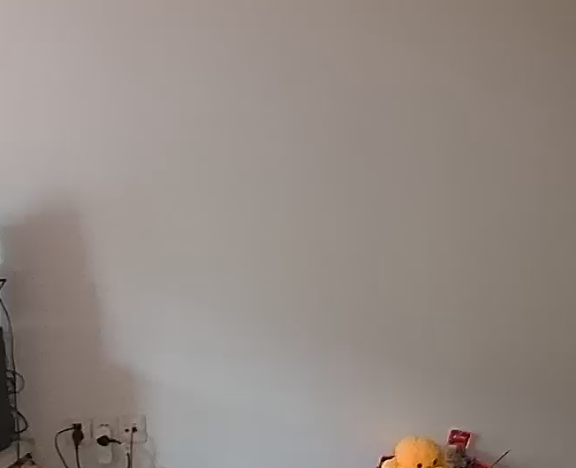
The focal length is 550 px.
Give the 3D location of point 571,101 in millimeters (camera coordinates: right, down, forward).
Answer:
(1200, -587, 2026)

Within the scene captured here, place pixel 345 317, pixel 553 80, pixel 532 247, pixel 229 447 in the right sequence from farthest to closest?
pixel 553 80 → pixel 532 247 → pixel 345 317 → pixel 229 447

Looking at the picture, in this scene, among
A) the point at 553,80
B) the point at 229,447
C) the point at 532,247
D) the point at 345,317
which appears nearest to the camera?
the point at 229,447

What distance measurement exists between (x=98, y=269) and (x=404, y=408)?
3.472ft

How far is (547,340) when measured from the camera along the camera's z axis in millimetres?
1789

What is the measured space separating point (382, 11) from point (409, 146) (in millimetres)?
553

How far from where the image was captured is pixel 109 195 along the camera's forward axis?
164.7 cm

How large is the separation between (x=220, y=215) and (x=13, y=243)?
66.6cm

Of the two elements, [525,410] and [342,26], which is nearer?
[525,410]

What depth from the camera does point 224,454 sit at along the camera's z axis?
153.7 centimetres

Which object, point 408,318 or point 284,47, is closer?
point 408,318

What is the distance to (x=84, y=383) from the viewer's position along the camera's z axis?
4.964ft

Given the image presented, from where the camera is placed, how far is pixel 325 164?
5.835 ft

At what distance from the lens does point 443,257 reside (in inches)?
70.06

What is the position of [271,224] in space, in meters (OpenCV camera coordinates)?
(-0.051, -0.029, 1.706)

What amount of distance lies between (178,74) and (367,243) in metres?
0.833

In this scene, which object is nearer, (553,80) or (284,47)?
(284,47)

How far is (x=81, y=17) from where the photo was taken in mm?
1773

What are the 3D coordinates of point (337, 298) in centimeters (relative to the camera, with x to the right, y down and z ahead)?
(15.7, 19.5, 169.1)

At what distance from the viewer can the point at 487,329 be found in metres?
1.755

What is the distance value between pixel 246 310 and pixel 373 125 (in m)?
0.765

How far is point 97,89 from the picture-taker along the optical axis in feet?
5.646

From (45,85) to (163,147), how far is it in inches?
19.23
